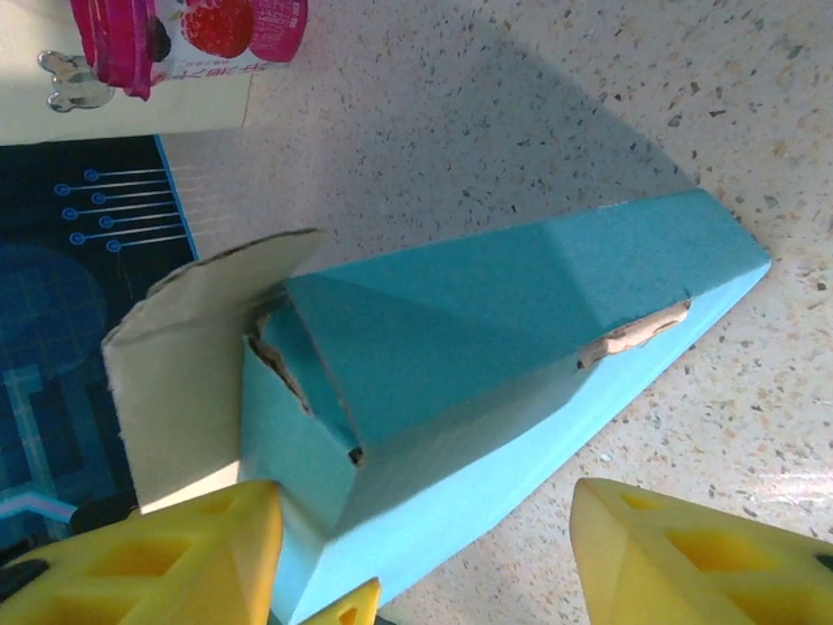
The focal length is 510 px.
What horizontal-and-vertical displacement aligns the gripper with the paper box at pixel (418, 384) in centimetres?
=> Left 0.1 cm / up 3.1 cm
